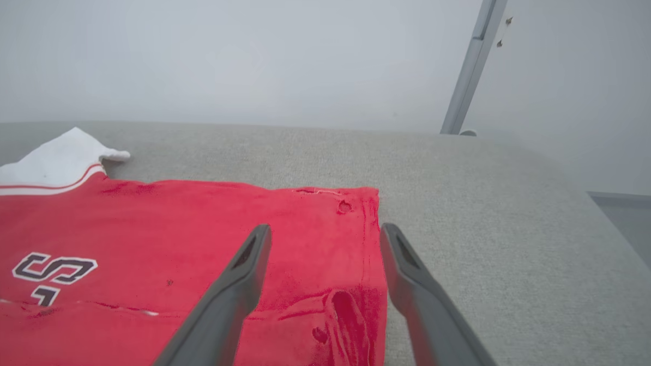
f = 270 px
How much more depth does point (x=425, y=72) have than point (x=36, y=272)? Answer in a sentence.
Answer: Point (x=425, y=72) is farther by 0.313 m.
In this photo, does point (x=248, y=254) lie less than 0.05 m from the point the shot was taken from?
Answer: no
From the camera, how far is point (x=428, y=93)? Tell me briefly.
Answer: Roughly 0.541 m from the viewpoint.
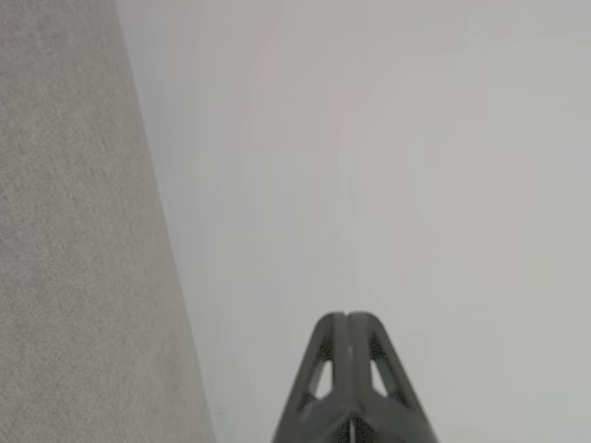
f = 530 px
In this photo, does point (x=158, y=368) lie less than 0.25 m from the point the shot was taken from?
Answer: no
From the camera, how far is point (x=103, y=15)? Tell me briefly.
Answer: Roughly 0.344 m from the viewpoint.
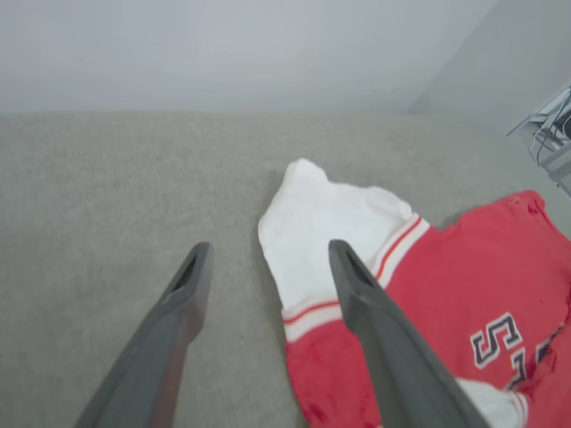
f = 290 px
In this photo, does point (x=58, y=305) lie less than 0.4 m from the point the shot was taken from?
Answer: yes
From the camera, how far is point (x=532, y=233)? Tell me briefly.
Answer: Roughly 0.368 m from the viewpoint.
